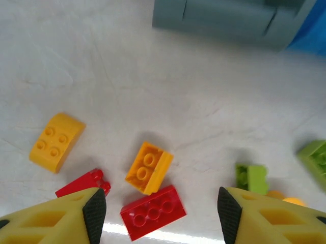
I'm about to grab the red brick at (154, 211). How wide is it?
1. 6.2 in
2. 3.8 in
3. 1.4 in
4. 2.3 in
3. 1.4 in
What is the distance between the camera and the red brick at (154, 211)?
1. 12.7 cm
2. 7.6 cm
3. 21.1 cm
3. 21.1 cm
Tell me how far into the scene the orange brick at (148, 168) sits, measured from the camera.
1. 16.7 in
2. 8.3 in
2. 8.3 in
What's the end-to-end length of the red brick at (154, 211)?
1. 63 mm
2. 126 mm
1. 63 mm
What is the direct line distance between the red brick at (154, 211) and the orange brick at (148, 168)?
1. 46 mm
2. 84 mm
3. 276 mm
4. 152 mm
1. 46 mm
